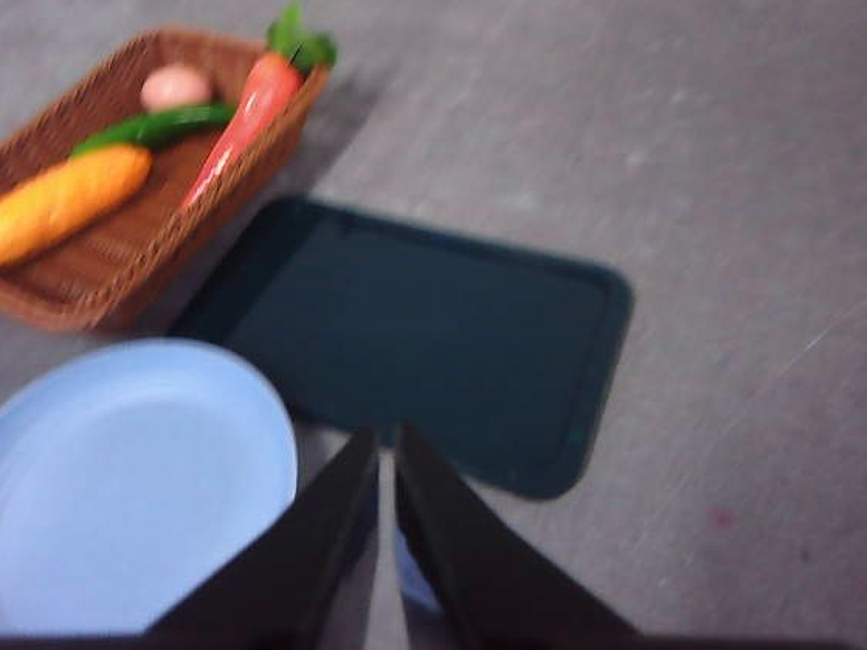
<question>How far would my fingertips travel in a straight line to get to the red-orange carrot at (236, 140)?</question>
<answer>41.3 cm</answer>
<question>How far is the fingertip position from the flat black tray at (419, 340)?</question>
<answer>30.4 cm</answer>
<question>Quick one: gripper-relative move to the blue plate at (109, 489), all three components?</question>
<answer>left 15.3 cm; down 18.1 cm; forward 21.9 cm</answer>
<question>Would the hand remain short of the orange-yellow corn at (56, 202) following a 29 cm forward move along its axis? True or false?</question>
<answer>true</answer>
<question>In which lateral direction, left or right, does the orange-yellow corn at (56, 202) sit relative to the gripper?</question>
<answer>left</answer>
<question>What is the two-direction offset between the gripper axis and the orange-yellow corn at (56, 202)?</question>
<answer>left 23.2 cm; down 6.0 cm</answer>
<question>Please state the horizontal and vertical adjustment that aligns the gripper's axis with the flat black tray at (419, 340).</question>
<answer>right 2.2 cm; down 11.9 cm</answer>
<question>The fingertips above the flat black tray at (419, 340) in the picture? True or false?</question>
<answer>false</answer>
